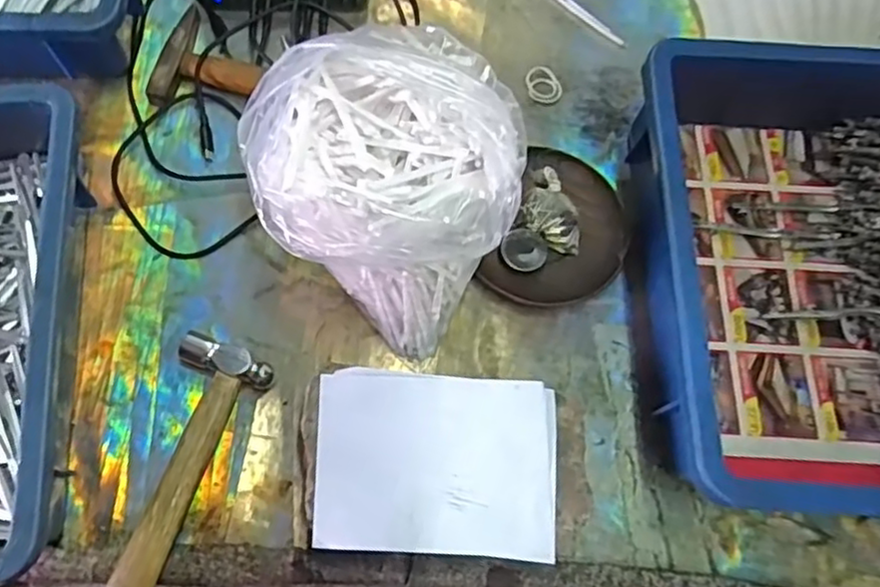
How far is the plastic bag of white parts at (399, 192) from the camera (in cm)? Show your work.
Opposite edges: (284, 52), (495, 248)
Physical size ≈ 17.2 cm
Size in the image = √((495 − 284)² + (248 − 52)²) = 288 px
Focal length ≈ 660 px
Depth = focal length × physical size / size in the image = 660 × 17.2 / 288 = 39.4 cm
